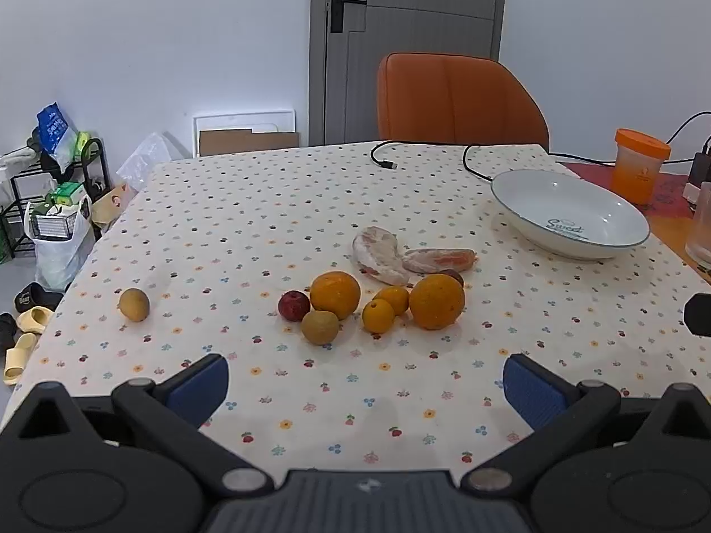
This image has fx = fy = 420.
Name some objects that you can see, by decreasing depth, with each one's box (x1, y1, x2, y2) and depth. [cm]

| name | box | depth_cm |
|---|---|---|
| white plastic bag | [117, 132, 172, 192] | 158.3 |
| white plastic bag | [23, 196, 95, 292] | 141.1 |
| black shoe | [15, 283, 63, 313] | 134.3 |
| brown leather chair | [377, 53, 549, 150] | 88.7 |
| orange plastic jar | [611, 129, 671, 205] | 56.9 |
| white plate | [491, 170, 650, 259] | 51.4 |
| orange fruit | [374, 286, 410, 316] | 33.3 |
| brown round fruit | [278, 290, 312, 322] | 32.1 |
| orange fruit | [309, 271, 361, 320] | 32.0 |
| orange fruit | [362, 298, 395, 334] | 31.4 |
| orange fruit | [409, 274, 465, 330] | 31.3 |
| brown round fruit | [118, 288, 150, 323] | 30.3 |
| brown round fruit | [301, 310, 340, 346] | 29.9 |

